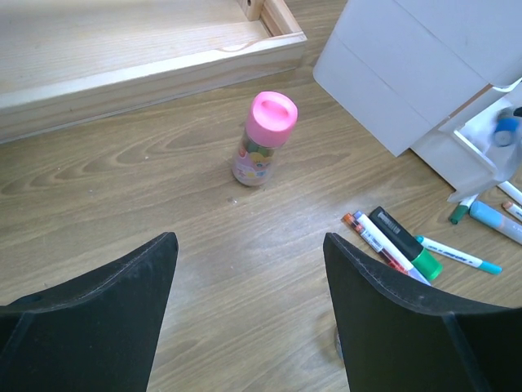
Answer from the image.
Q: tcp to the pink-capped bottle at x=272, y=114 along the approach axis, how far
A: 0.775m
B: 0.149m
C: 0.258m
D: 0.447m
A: B
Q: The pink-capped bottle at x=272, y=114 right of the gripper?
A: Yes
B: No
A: A
